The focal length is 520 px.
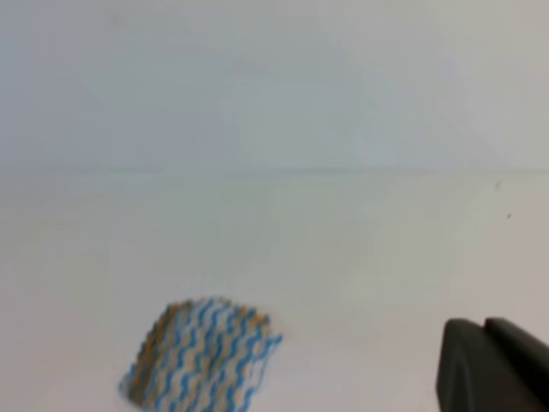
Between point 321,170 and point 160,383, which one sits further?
point 321,170

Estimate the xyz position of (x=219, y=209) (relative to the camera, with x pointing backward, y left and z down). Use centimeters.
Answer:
(-53.0, 4.7, -1.2)

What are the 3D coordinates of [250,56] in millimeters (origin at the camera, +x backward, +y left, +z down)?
(-491, 13, -155)

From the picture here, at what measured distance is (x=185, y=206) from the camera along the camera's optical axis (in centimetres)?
53.2

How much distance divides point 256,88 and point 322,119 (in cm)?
7.7

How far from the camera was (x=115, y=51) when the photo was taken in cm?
48.0

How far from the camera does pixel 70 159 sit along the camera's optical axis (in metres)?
0.555

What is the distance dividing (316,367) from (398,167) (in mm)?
266

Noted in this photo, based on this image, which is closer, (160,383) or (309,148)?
(160,383)

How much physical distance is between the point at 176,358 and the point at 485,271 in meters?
0.284

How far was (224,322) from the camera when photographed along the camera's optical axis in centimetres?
40.8

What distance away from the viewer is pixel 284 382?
1.287 ft

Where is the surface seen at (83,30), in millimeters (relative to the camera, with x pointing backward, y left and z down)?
(-466, 161, -169)

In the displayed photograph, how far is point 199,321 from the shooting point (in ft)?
1.359

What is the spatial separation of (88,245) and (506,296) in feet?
1.234

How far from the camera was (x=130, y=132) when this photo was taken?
0.540m

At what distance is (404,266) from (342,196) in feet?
0.353

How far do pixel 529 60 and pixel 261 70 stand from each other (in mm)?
260

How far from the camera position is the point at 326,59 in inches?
19.57

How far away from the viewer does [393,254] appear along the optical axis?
0.489 metres
